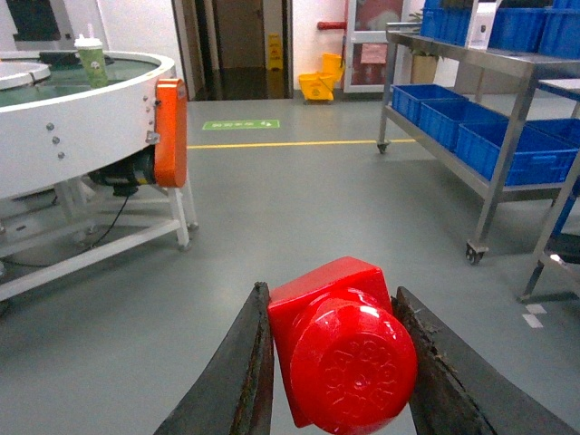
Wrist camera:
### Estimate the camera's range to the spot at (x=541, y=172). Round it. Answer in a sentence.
The spot at (x=541, y=172) lies at roughly 158 cm from the camera.

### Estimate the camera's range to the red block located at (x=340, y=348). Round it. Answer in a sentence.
The red block located at (x=340, y=348) lies at roughly 7 cm from the camera.

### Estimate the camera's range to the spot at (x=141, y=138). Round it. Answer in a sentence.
The spot at (x=141, y=138) lies at roughly 140 cm from the camera.

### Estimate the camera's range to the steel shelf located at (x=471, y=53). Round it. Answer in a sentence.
The steel shelf located at (x=471, y=53) lies at roughly 168 cm from the camera.

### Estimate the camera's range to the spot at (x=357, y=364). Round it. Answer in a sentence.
The spot at (x=357, y=364) lies at roughly 7 cm from the camera.

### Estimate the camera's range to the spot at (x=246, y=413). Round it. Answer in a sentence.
The spot at (x=246, y=413) lies at roughly 7 cm from the camera.

